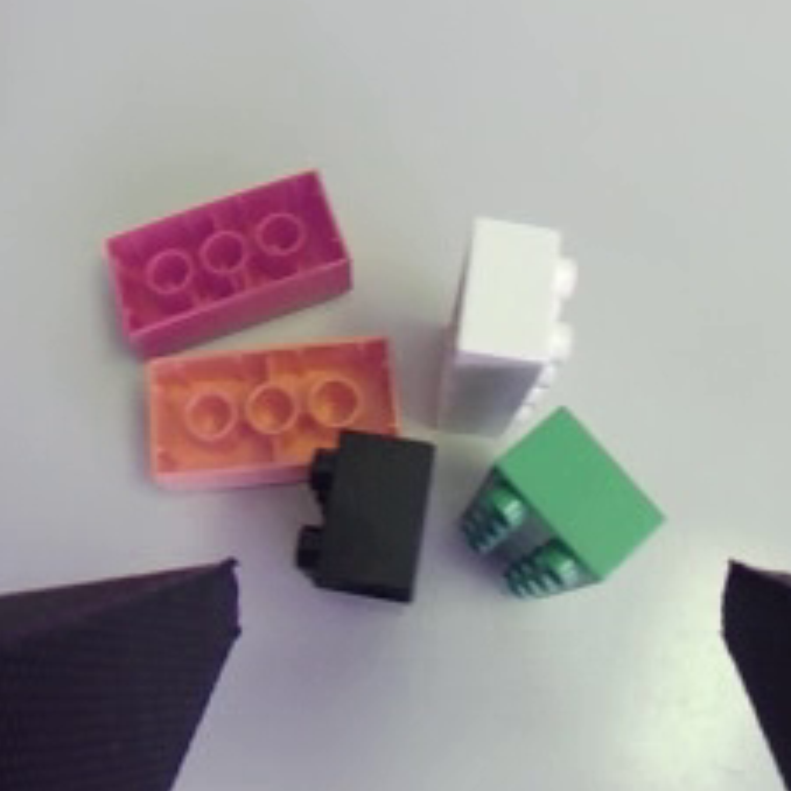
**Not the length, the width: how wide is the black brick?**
About 2.0 centimetres.

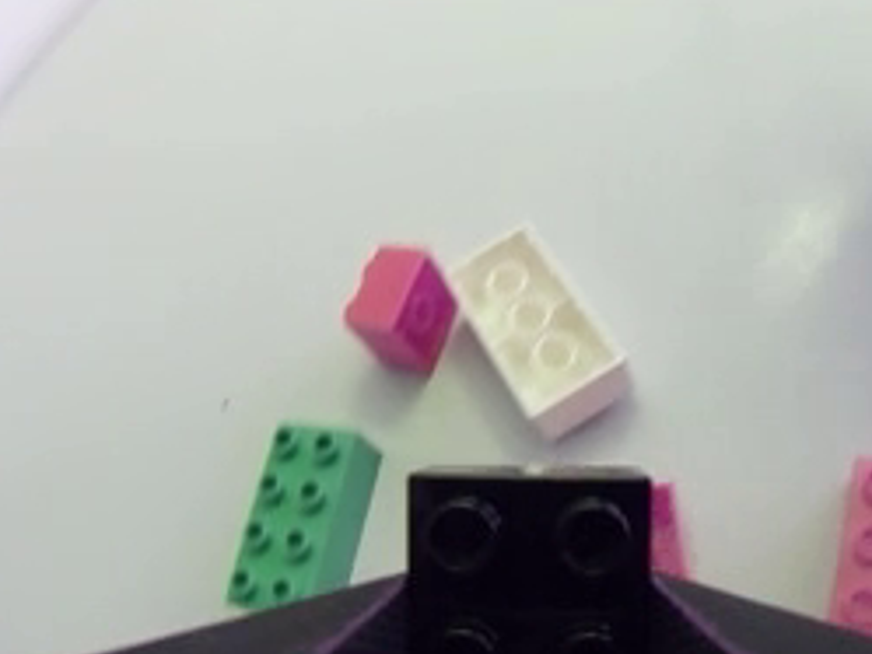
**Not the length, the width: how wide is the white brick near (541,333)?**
About 3.1 centimetres.

